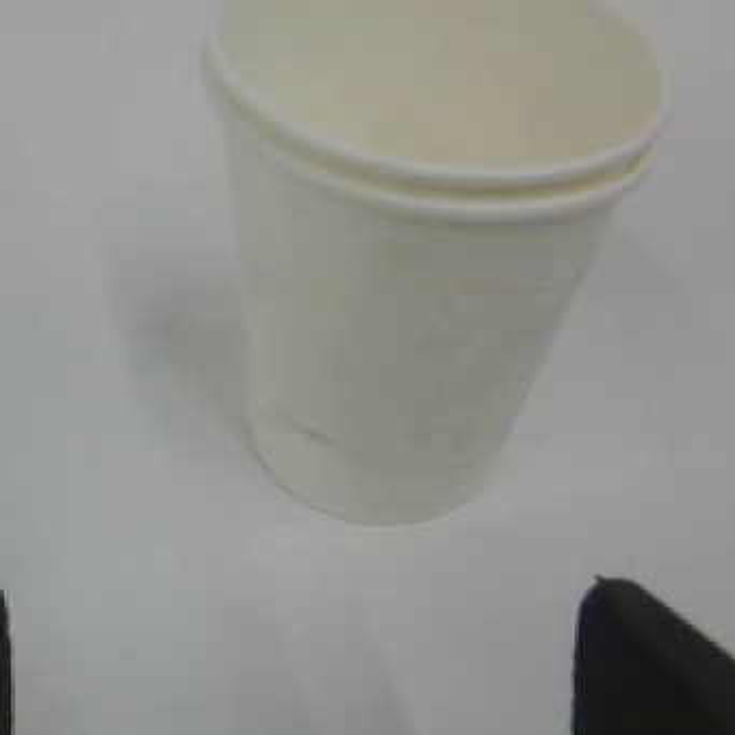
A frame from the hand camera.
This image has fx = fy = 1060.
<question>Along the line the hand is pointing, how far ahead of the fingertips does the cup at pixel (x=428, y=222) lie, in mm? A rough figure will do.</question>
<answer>42</answer>
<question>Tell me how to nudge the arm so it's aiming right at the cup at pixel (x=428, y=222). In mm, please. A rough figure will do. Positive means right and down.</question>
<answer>18, -41</answer>
